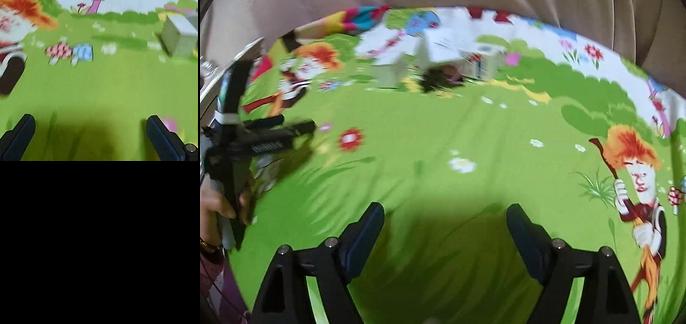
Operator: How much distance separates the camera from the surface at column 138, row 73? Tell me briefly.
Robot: Somewhere near 15.9cm.
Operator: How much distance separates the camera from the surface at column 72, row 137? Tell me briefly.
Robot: Somewhere near 11.7cm.
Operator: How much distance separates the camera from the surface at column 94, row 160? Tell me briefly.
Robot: Somewhere near 10.5cm.
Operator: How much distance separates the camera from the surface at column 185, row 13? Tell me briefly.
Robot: Somewhere near 26.5cm.
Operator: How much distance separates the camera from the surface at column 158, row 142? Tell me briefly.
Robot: Somewhere near 9.0cm.
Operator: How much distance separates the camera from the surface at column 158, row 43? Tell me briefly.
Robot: Somewhere near 19.3cm.
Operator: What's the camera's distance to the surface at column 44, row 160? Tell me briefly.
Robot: Depth: 10.3cm.
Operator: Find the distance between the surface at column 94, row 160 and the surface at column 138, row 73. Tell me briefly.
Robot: Looks like 10.0cm.
